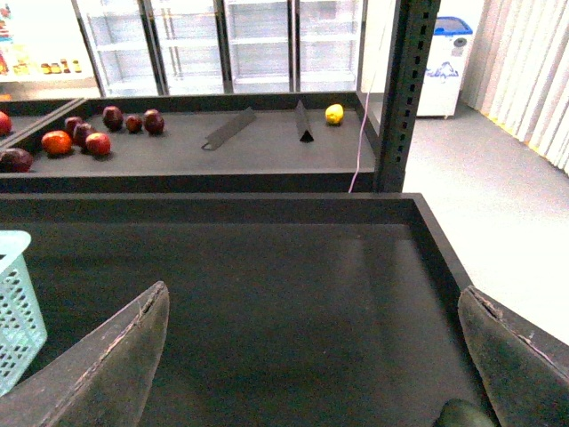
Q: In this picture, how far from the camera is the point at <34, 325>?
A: Somewhere near 52.1 cm.
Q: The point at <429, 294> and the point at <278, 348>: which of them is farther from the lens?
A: the point at <429, 294>
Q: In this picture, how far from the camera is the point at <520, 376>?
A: I'd estimate 7.7 cm.
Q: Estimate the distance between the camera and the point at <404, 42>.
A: I'd say 64.2 cm.
